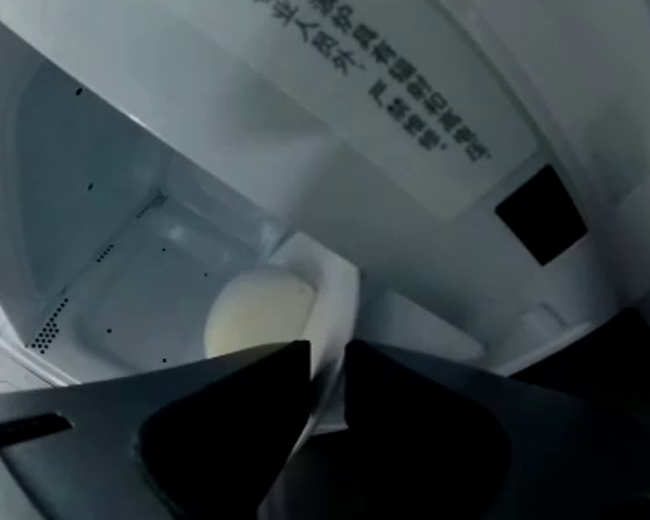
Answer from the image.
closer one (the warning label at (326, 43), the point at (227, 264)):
warning label at (326, 43)
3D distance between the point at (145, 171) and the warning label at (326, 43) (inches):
13.0
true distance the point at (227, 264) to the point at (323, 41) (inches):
15.2
